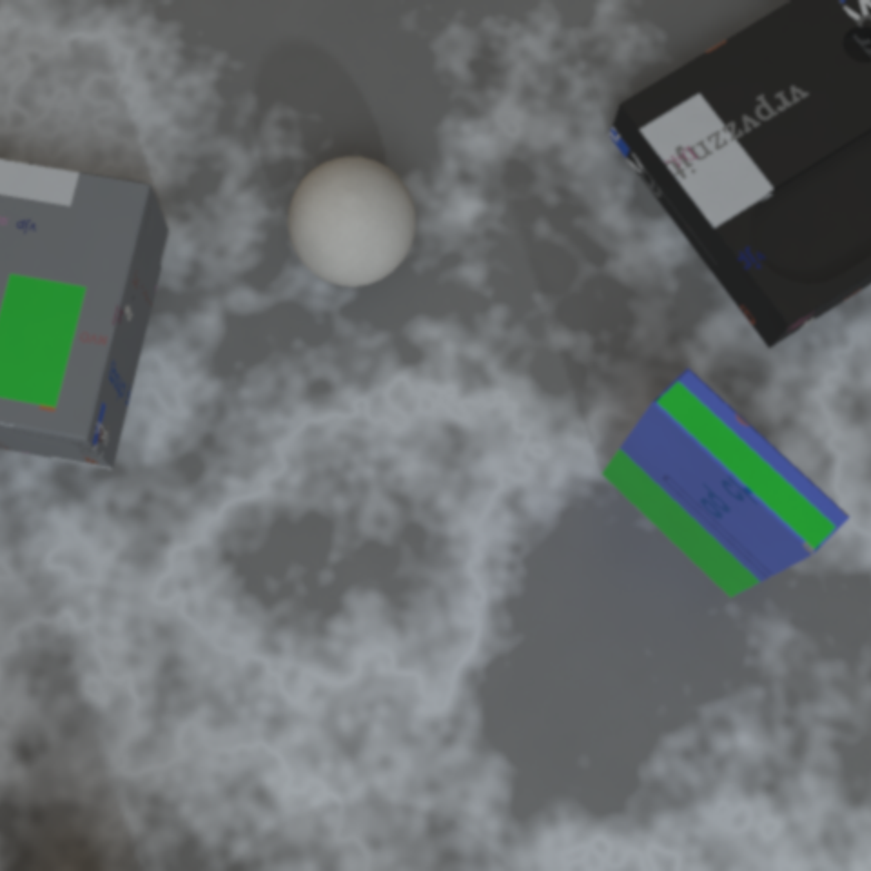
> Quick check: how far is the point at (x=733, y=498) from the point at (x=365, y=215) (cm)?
15
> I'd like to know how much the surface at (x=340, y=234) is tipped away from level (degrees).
36
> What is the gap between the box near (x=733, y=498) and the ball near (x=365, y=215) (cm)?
9
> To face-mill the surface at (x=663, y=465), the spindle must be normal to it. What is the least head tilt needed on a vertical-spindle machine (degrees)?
90
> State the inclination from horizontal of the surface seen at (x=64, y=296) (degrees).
0
